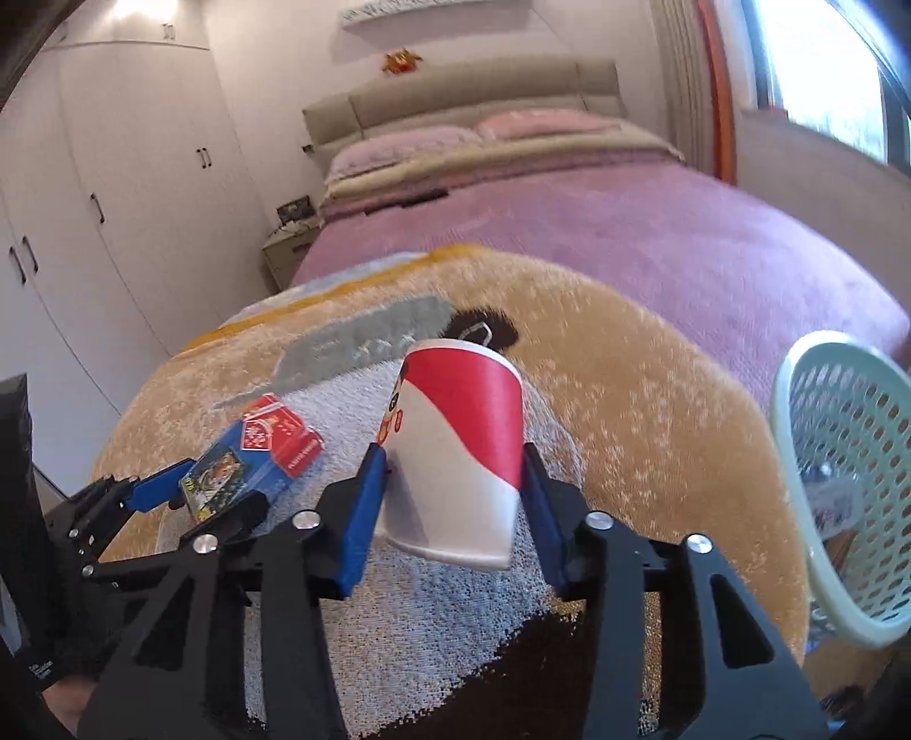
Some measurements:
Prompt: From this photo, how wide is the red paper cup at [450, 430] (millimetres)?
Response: approx. 44 mm

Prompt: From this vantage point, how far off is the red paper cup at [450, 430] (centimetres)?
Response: approx. 10.6 cm

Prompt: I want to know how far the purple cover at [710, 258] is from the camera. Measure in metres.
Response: approx. 0.583 m

